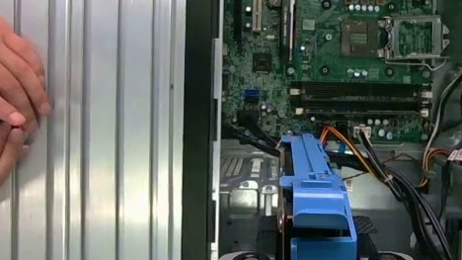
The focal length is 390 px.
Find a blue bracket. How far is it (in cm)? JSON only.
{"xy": [323, 244], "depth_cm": 12.5}
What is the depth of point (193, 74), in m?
0.285
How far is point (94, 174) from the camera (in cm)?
45.5
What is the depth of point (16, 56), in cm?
42.2
